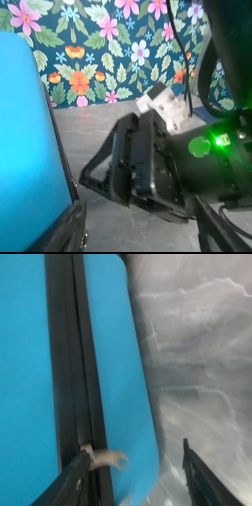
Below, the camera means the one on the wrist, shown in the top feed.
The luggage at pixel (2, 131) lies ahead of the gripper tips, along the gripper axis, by 1.0 centimeters.
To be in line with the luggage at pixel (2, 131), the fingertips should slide 7.8 centimeters left.
